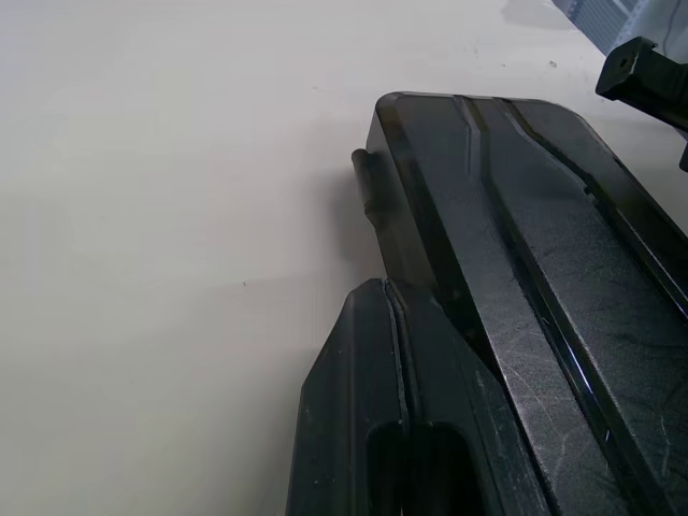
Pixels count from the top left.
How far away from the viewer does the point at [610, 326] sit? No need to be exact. 4 inches
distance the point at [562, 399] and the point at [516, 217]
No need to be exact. 2 inches
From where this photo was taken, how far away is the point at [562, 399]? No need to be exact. 3 inches
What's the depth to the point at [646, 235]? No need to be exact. 4 inches
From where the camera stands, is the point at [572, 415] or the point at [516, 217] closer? the point at [572, 415]
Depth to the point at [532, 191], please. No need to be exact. 5 inches
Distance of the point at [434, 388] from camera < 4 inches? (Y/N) Y
